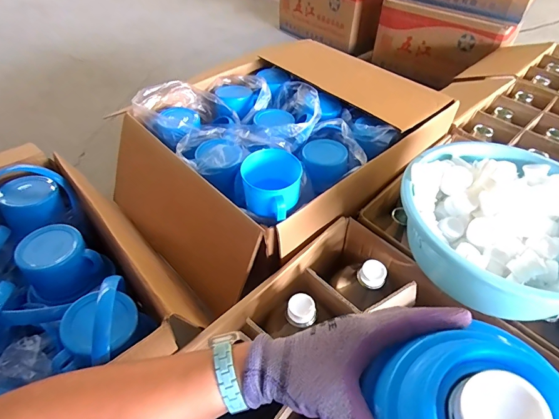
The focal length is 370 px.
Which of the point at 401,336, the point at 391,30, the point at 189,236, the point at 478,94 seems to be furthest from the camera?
the point at 391,30

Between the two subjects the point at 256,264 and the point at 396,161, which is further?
the point at 396,161

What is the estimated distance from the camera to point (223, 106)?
0.984m

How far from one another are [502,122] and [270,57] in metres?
0.726

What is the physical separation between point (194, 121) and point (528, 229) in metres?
0.716

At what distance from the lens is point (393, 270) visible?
0.734 m

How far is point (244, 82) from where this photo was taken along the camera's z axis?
106.5cm

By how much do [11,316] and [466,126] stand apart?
1186 millimetres

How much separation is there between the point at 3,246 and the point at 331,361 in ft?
2.226

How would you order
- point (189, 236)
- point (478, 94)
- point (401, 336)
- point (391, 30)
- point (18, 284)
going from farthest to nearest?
point (391, 30) → point (478, 94) → point (189, 236) → point (18, 284) → point (401, 336)

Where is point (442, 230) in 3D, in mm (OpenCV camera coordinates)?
(285, 37, 638)

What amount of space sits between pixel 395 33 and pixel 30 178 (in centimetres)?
177.8

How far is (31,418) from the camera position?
280 mm

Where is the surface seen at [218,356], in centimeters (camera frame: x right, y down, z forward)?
(-4.9, 11.9, 30.0)

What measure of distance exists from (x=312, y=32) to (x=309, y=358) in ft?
7.616

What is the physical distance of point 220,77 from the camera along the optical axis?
1.041 metres

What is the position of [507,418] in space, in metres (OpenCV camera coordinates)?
(0.119, 0.109, 0.191)

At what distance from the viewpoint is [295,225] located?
688 mm

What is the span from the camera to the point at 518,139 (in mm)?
1019

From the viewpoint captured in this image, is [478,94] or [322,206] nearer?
[322,206]

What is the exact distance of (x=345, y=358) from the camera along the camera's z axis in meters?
0.282

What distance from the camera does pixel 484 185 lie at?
0.645 m

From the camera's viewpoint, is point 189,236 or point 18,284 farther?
point 189,236
